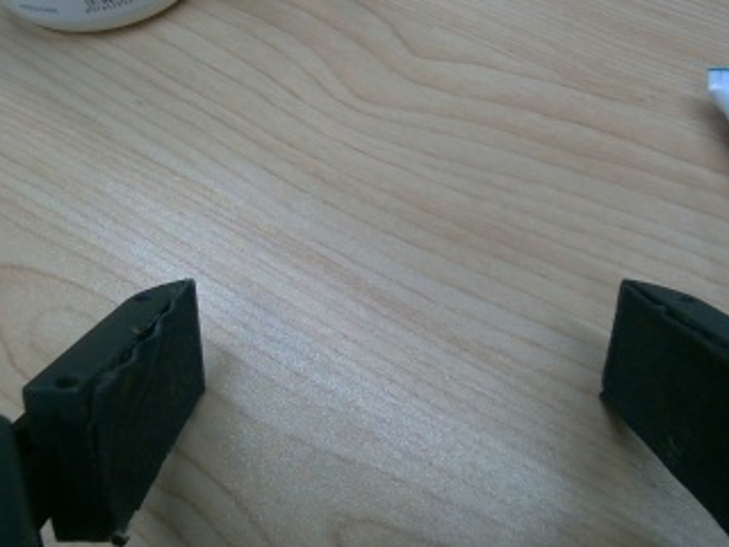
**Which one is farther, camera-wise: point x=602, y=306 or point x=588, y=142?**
Point x=588, y=142

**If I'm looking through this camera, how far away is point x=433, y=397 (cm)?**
9.9 centimeters

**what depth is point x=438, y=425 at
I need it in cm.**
9.7 centimeters

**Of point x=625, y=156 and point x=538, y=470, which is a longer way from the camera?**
Point x=625, y=156

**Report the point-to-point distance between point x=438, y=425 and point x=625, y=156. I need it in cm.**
8.7 centimeters

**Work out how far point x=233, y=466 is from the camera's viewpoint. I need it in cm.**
9.3 centimeters

